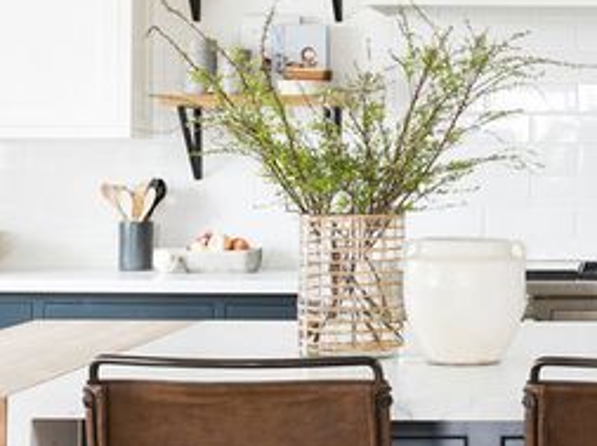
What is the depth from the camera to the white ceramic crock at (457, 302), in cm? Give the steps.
Edge pixels: (465, 237), (465, 368)
Actual size across the line of sight ≈ 24.7 cm
Size in the image = 368 - 237 = 131 px
Focal length ≈ 1930 px
Distance = focal length · actual size / size in the image = 1930 · 24.7 / 131 = 363.9 cm
